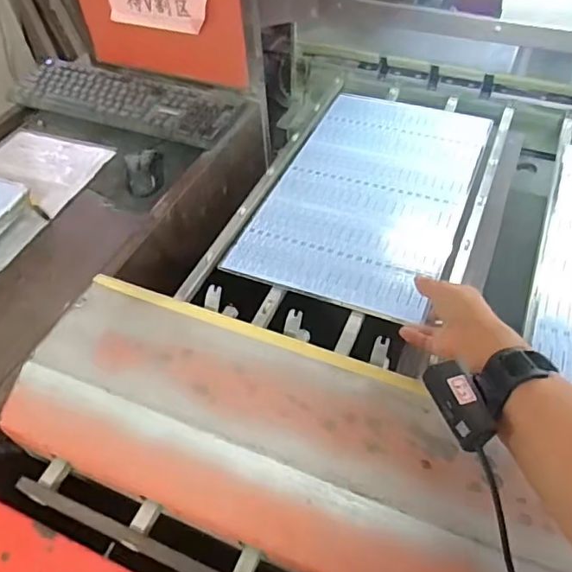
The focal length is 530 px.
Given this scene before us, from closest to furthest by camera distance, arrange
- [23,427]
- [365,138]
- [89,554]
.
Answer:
[89,554] → [23,427] → [365,138]

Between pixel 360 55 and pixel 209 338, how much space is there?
28.79 inches

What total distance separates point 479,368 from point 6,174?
801mm

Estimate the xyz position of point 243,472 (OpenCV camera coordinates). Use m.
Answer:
(-0.039, 0.170, 0.487)

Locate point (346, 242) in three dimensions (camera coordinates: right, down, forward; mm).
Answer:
(84, -60, 734)

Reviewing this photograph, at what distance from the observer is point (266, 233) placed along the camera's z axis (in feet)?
2.457

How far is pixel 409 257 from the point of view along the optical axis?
27.85 inches

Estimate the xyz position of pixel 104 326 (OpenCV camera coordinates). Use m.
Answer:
(-0.198, 0.044, 0.585)

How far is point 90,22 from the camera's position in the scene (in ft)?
3.225

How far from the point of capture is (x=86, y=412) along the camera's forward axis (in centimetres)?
54.4

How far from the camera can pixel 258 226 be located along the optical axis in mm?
760

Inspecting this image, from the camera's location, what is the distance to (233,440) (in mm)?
499

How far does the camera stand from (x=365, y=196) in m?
0.793

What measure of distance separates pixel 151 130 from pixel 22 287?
13.30 inches

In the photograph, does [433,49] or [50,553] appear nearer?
[50,553]

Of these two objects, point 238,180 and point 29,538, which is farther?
point 238,180

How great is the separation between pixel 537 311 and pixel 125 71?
2.749ft

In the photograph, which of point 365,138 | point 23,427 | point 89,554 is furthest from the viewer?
point 365,138

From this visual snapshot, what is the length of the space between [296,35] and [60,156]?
505 millimetres

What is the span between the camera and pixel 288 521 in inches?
18.48

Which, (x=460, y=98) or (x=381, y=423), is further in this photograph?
(x=460, y=98)

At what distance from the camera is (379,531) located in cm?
45.1

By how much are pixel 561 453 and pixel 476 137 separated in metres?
0.631
